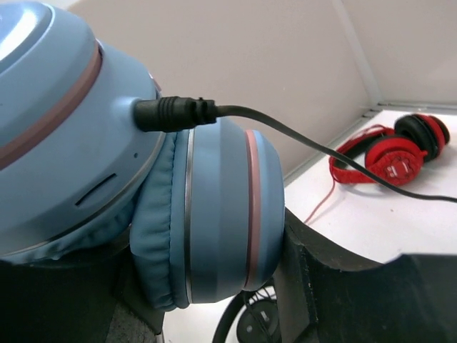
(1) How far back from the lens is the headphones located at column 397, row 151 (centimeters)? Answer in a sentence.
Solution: The distance from the camera to the headphones located at column 397, row 151 is 43.8 cm.
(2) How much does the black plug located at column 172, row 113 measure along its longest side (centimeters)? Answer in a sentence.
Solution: At full length, the black plug located at column 172, row 113 measures close to 2.4 cm.
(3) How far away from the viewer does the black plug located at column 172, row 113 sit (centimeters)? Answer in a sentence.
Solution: The black plug located at column 172, row 113 lies at roughly 8.0 cm from the camera.
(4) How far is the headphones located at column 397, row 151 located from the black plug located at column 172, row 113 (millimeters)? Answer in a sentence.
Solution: The actual distance between the headphones located at column 397, row 151 and the black plug located at column 172, row 113 is close to 451 mm.
